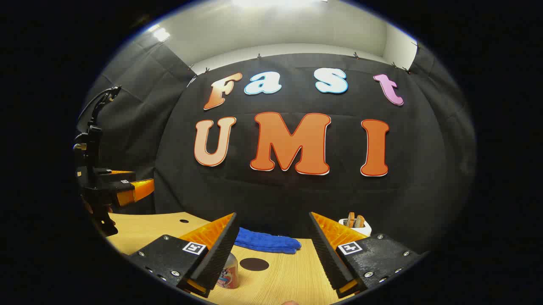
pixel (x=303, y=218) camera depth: 54.2 centimeters
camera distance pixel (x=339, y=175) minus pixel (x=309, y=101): -13.8 centimeters
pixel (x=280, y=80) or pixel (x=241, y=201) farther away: pixel (x=280, y=80)
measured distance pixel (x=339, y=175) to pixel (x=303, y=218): 26.8 centimeters
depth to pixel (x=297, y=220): 54.7 centimeters
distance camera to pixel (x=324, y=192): 52.3 centimeters
